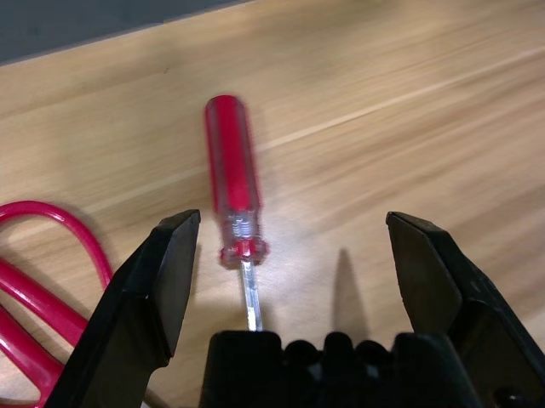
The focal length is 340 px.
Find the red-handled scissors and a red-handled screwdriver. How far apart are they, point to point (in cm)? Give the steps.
Red-handled scissors: at (43, 369), depth ≈ 14.1 cm
Red-handled screwdriver: at (237, 204), depth ≈ 15.6 cm
Offset in the image plane ≈ 10.7 cm
Depth offset = 15.6 - 14.1 = 1.5 cm
Distance = √(offset in the image plane² + depth offset²) = √(10.7² + 1.5²) = 10.8 cm
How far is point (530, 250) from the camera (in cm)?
17.5
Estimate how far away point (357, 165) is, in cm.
18.5
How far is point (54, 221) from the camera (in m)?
0.166
